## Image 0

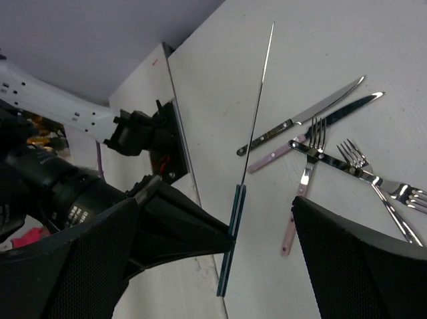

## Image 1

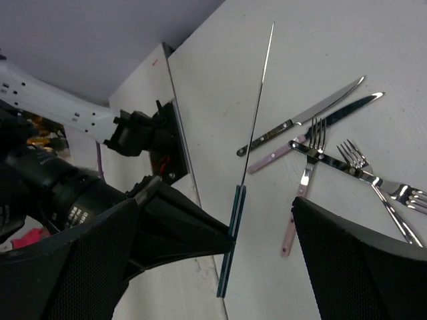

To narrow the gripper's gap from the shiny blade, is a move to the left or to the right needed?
right
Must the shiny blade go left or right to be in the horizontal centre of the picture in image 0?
left
